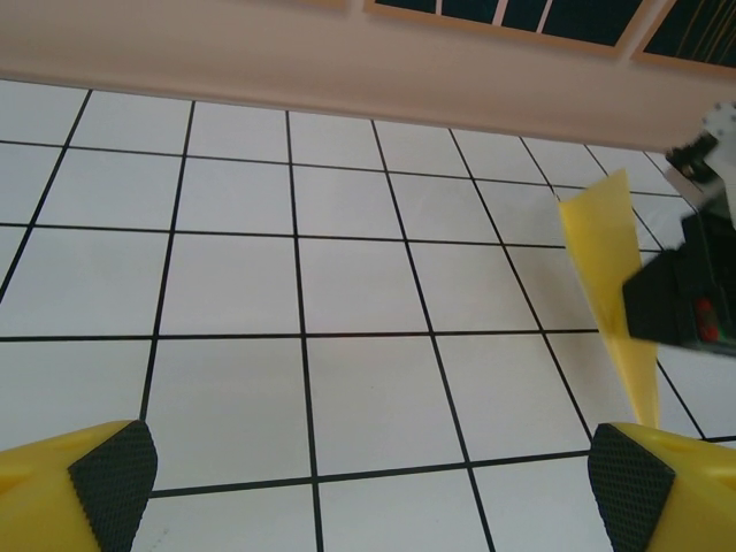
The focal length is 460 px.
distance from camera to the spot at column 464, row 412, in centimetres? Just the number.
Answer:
31.6
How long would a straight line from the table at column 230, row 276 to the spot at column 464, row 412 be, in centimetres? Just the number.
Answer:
19.9
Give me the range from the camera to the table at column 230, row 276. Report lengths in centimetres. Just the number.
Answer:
34.9
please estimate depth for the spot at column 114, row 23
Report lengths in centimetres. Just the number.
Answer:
45.2
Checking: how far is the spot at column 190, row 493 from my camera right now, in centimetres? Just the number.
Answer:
24.8
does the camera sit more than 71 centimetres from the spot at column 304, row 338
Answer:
nope
